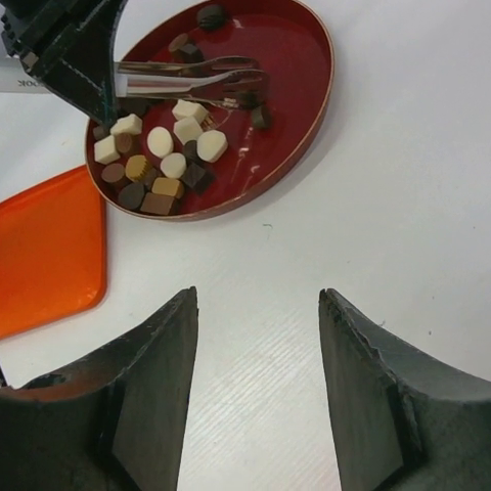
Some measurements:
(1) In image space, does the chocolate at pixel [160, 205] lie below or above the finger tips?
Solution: Above
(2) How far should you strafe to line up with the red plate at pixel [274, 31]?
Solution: 1.6 cm right
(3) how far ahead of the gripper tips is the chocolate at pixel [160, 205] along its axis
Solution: 23.4 cm
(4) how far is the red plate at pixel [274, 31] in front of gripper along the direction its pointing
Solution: 43.3 cm
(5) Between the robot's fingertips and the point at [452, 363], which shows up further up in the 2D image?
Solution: The robot's fingertips
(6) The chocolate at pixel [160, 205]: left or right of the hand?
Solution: Left
